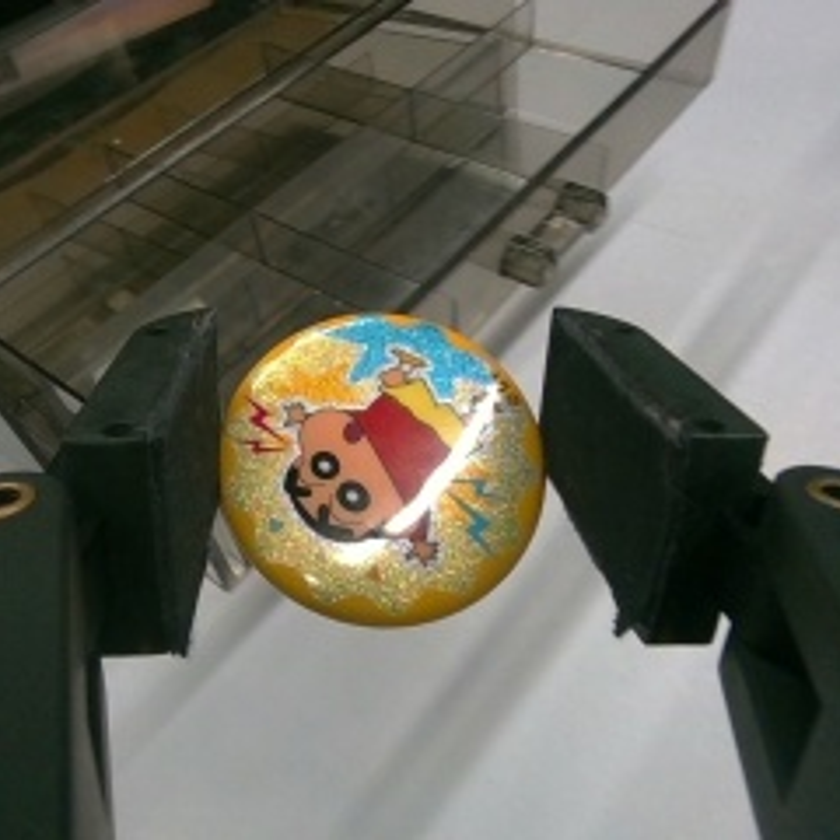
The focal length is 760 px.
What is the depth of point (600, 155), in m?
0.199
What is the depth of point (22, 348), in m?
0.185
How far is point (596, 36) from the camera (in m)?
0.266
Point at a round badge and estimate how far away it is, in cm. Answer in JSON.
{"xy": [383, 453], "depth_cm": 10.0}
